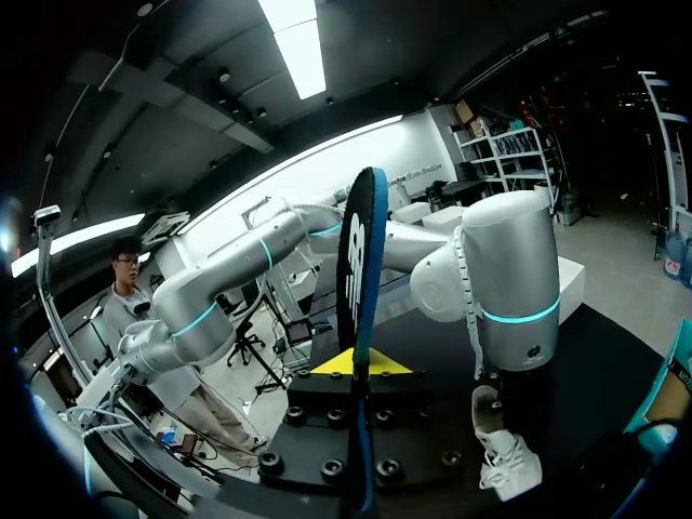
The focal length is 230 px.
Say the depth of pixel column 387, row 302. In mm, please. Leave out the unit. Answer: 1088
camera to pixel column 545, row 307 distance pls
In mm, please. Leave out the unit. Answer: 166
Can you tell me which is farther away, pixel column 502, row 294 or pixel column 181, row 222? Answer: pixel column 181, row 222
